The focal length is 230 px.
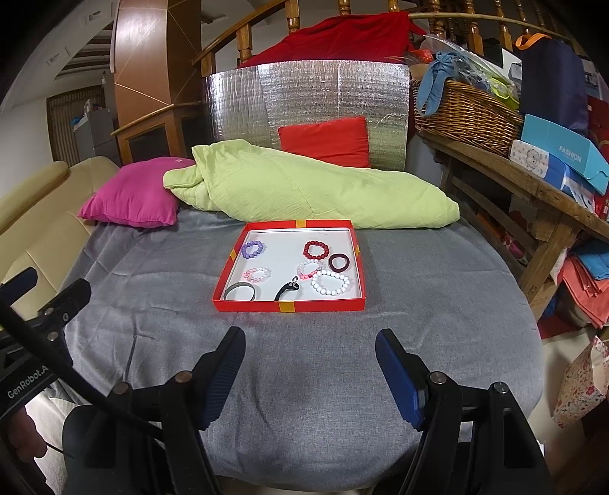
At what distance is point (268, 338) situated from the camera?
1.157 ft

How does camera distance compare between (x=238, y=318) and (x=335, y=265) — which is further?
(x=335, y=265)

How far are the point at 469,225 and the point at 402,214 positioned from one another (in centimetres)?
25.8

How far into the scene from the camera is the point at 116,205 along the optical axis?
1.802 feet

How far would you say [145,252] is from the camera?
23.10 inches

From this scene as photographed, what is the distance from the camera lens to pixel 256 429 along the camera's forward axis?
248 millimetres

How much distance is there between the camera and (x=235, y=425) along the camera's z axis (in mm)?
250

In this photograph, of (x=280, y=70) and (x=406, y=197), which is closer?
(x=406, y=197)

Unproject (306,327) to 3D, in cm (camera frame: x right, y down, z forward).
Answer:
(-0.4, 9.4, 36.6)

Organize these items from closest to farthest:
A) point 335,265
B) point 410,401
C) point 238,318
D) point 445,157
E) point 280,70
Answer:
point 410,401, point 238,318, point 335,265, point 280,70, point 445,157

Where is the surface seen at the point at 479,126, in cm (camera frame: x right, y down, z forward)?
(55.6, -46.2, 50.2)

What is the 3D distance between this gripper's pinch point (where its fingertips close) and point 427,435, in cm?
8.8

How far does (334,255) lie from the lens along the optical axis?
489 mm

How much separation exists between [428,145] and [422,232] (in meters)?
0.74

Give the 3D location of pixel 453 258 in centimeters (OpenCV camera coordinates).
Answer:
(34.8, -2.3, 48.3)

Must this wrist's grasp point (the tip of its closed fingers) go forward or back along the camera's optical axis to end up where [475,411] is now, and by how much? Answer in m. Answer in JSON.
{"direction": "back", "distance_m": 0.071}

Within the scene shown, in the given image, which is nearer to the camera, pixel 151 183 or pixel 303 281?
pixel 303 281

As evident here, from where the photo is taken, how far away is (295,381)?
296mm

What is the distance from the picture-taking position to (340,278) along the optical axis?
44.1cm

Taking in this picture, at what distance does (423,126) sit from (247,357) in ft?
3.07

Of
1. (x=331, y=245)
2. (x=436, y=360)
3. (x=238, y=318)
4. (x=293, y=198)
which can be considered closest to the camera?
(x=436, y=360)

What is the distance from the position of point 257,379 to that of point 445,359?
11.25 inches

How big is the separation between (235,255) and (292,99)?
0.87 m

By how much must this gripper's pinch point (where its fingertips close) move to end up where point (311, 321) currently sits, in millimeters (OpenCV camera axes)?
(3, 51, 245)

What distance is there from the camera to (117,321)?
1.237ft

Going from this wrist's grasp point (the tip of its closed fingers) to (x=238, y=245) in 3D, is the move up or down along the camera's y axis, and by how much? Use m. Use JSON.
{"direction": "up", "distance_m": 0.089}

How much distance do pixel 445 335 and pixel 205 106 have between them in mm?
1344
